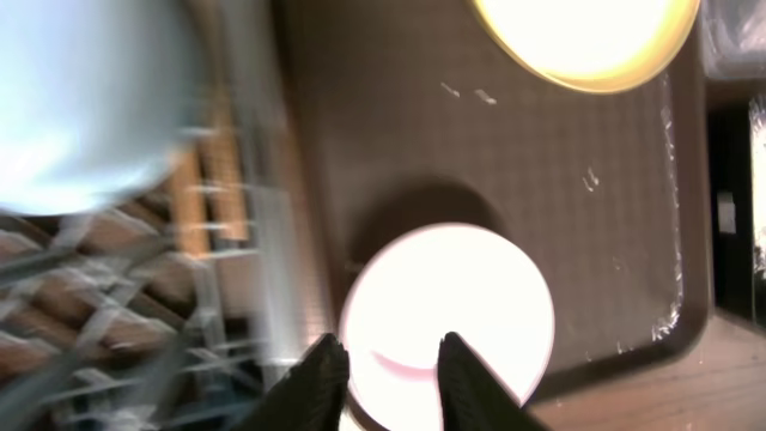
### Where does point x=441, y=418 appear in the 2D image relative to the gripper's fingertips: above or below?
below

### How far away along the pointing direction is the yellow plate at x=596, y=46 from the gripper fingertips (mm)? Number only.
228

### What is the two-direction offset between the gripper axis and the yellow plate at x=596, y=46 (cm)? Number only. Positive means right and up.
[14.9, 6.0]

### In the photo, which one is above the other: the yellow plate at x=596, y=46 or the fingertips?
the yellow plate at x=596, y=46

